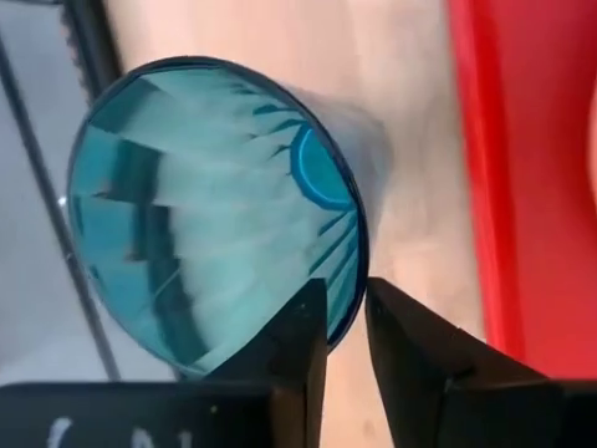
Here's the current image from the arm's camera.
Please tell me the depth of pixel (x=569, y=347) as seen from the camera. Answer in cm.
Close to 23.7 centimetres.
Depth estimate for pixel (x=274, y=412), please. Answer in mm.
Roughly 35 millimetres from the viewpoint.
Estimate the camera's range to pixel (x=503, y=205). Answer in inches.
Depth: 8.9 inches.
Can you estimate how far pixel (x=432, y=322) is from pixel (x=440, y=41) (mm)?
About 189 millimetres, straight-line.
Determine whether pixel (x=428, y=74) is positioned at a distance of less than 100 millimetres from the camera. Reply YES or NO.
NO
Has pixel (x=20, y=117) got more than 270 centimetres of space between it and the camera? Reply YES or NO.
NO
